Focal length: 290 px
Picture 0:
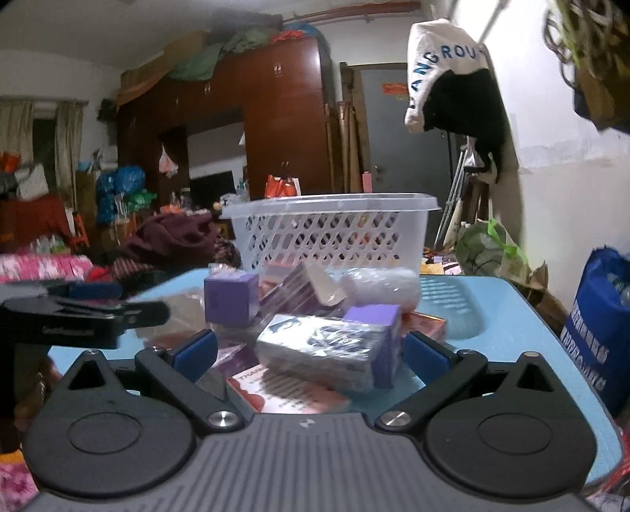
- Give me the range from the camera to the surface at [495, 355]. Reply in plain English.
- Somewhere near 220 millimetres.
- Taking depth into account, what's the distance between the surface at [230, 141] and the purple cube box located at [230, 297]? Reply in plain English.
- About 3293 millimetres apart.
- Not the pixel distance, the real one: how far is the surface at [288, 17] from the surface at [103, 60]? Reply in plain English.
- roughly 2622 millimetres
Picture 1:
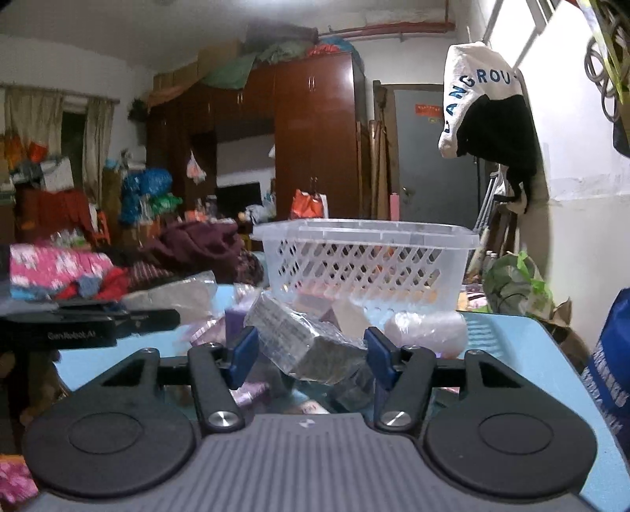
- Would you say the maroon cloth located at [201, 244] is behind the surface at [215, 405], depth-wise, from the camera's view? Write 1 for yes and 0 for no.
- 1
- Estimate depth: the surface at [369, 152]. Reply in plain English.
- The camera is 2619 millimetres from the surface at [369, 152].
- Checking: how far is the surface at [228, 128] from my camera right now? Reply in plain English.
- 2824 millimetres, roughly.
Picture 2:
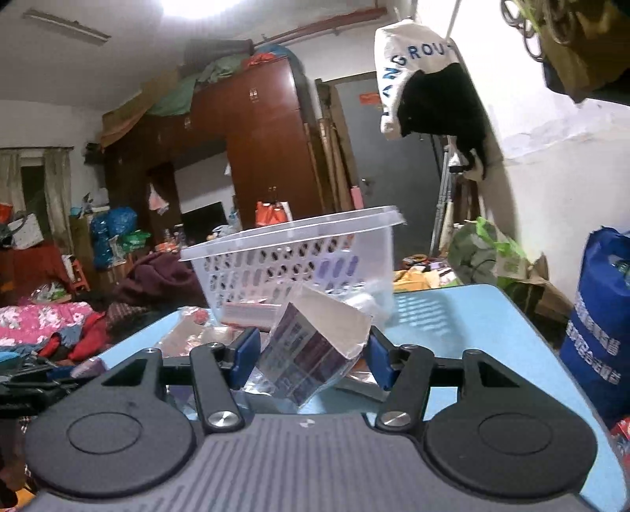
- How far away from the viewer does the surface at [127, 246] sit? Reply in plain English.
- It's 2759 millimetres away.
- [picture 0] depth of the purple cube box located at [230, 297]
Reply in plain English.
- I'd estimate 232 millimetres.
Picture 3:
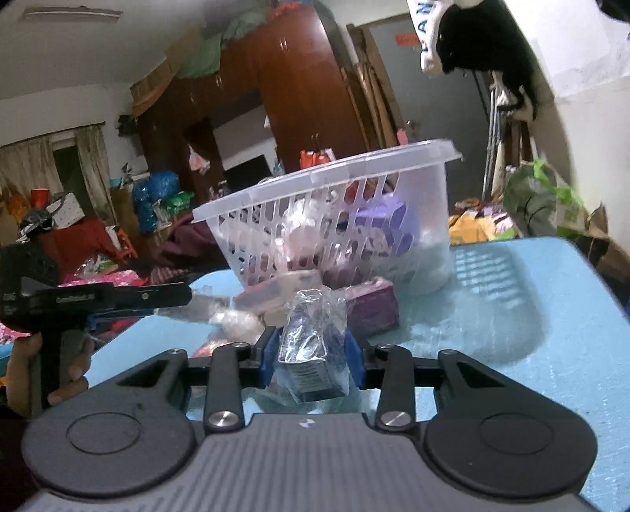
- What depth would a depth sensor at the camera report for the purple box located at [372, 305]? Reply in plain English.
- 218 millimetres or so.
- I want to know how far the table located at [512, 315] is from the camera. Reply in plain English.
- I'd estimate 182 millimetres.
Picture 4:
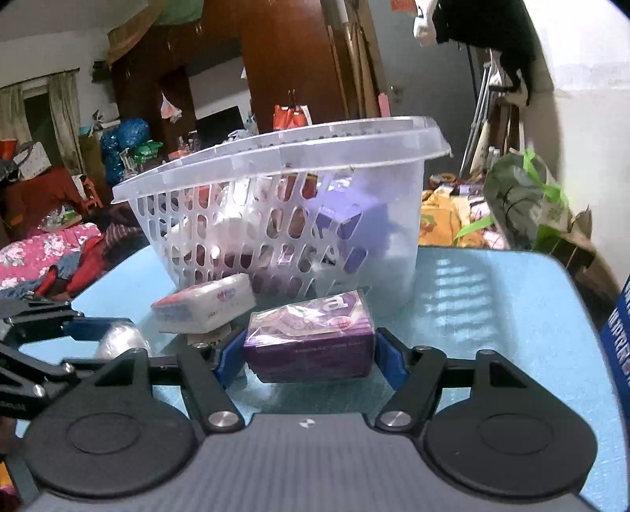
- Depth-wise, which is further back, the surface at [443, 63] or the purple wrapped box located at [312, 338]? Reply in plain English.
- That's the surface at [443, 63].
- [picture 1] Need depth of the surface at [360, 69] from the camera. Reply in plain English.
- Around 2470 millimetres.
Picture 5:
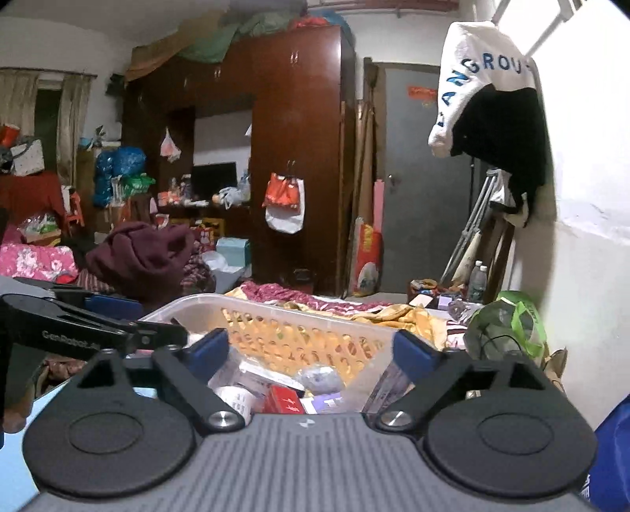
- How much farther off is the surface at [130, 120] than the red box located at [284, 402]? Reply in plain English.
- Looks like 2481 millimetres.
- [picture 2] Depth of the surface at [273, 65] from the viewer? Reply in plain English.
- About 2243 millimetres from the camera.
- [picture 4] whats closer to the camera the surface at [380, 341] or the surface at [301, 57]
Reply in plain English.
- The surface at [380, 341] sits closer.
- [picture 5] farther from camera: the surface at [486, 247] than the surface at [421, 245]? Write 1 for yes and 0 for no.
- 0
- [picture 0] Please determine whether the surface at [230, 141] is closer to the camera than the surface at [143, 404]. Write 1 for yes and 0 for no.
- 0
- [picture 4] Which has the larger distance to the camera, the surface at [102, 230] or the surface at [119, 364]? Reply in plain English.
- The surface at [102, 230] is more distant.
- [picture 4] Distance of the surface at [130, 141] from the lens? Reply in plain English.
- The camera is 2484 millimetres from the surface at [130, 141].
